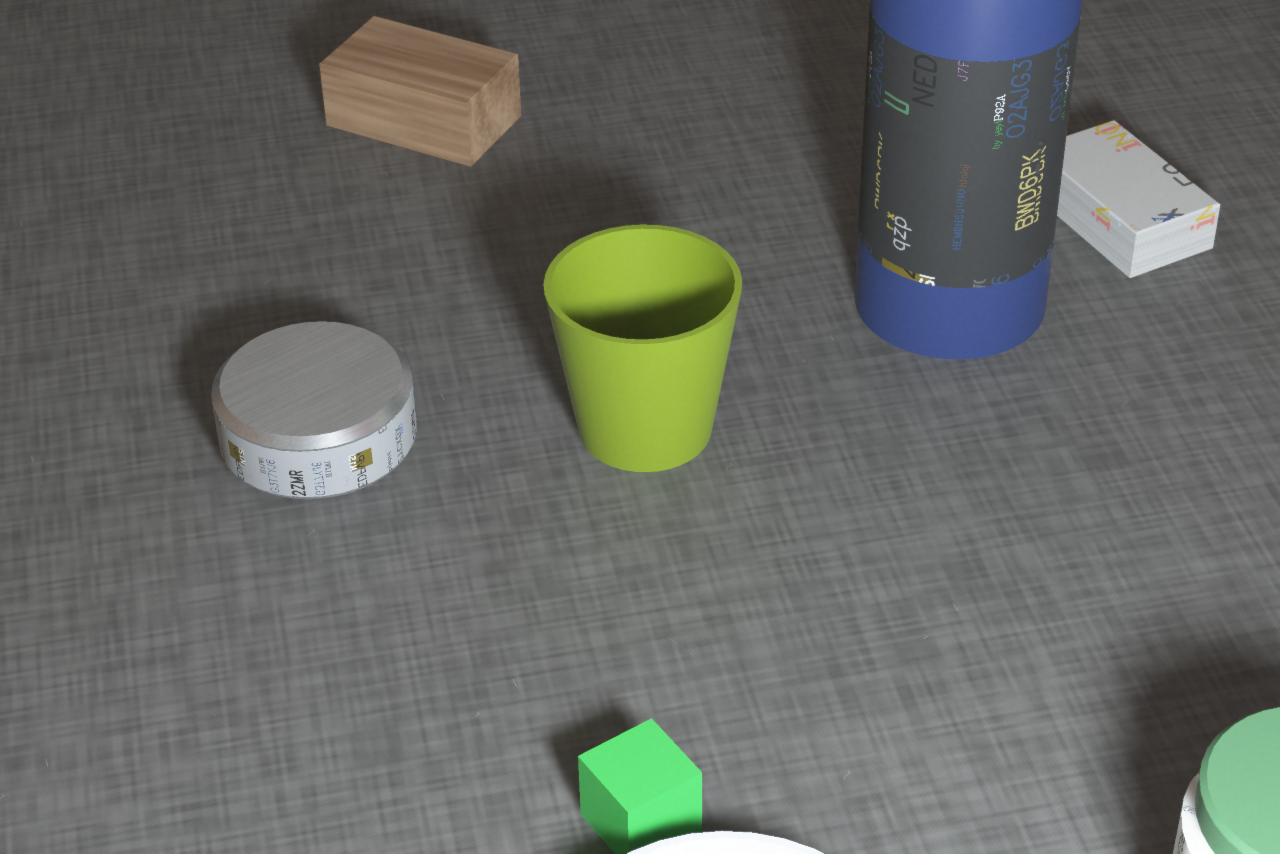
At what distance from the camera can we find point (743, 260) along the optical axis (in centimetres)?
114.4

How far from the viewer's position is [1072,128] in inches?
48.24

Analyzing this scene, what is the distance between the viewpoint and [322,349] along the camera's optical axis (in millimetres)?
1041

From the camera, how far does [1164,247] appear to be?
112.7 cm

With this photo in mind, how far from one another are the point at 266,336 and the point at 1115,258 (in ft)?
1.297

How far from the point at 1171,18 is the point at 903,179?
0.341 meters

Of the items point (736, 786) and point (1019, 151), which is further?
point (1019, 151)

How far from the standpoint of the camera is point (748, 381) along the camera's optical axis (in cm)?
107.5

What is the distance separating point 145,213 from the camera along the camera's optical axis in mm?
1181

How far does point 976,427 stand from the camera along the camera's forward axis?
3.441 ft

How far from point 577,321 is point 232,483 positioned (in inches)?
6.37

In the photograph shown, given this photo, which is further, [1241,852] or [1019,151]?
[1019,151]

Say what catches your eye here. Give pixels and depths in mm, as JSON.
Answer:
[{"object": "box", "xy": [1132, 201], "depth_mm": 1130}, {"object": "block", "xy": [421, 90], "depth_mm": 1193}]

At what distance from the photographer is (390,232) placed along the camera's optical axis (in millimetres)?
1166

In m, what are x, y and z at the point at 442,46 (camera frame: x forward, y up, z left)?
(1.224, 0.192, 0.100)

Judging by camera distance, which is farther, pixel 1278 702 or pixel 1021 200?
pixel 1021 200

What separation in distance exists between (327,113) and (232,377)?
24.7 centimetres

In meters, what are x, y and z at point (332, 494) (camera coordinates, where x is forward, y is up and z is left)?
(1.014, -0.028, 0.129)
